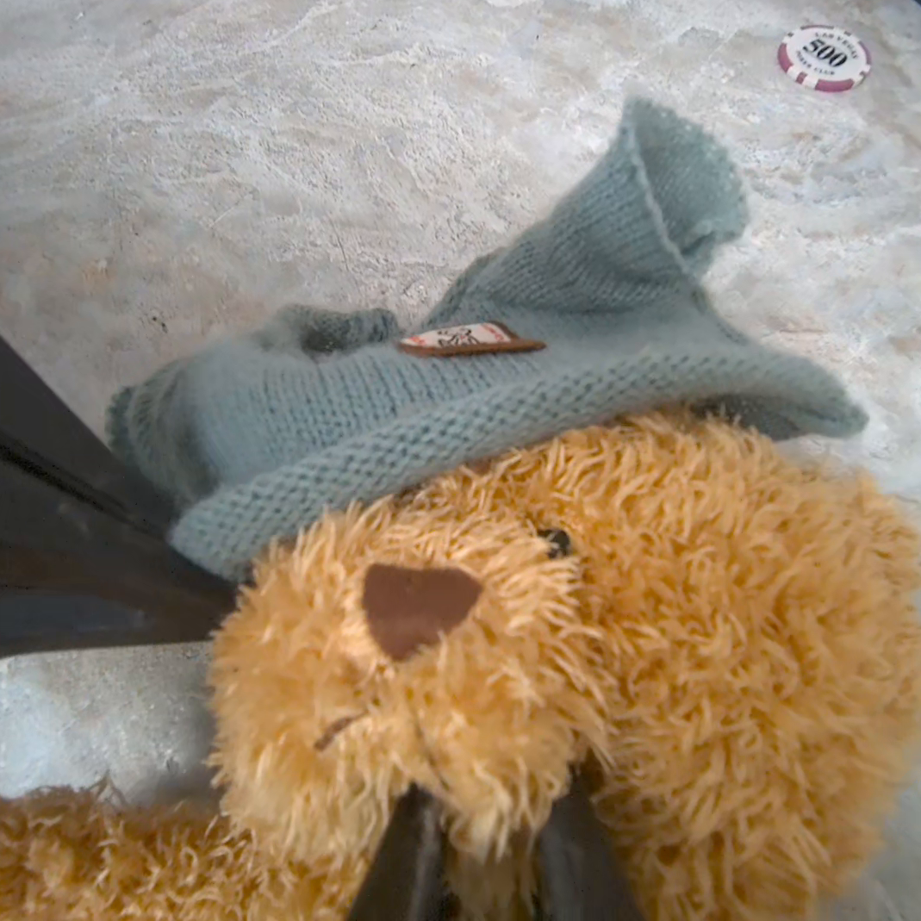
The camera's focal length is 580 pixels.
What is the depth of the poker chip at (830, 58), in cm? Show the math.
Actual size ≈ 4.1 cm
Edges: (778, 58), (870, 58)
Apparent size = 870 - 778 = 92 px
Distance = focal length · actual size / apparent size = 580 · 4.1 / 92 = 25.8 cm
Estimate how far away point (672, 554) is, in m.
0.089
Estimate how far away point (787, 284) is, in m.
0.219
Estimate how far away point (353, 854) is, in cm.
7.5
